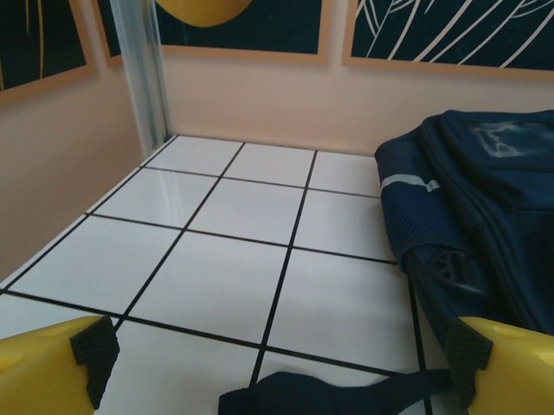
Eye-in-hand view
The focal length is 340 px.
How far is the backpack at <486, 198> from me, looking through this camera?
The depth is 231 millimetres.

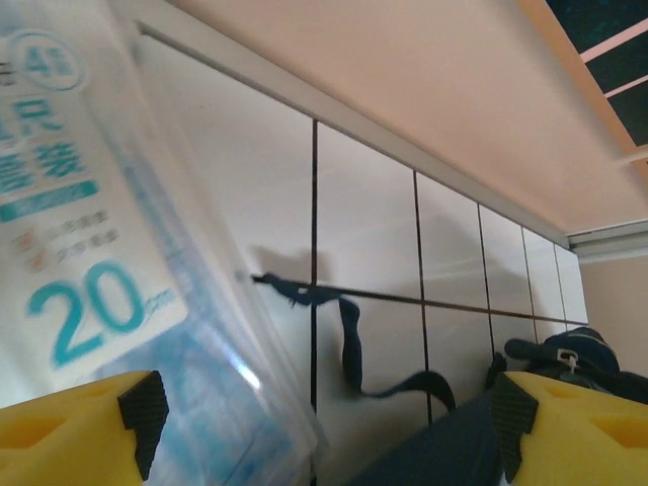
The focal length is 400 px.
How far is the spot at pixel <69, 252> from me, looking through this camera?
The depth is 130 millimetres.

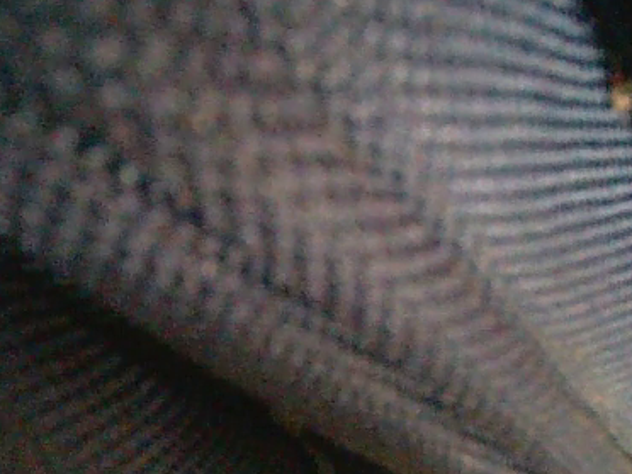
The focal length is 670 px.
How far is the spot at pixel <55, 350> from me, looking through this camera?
The depth is 46 millimetres.

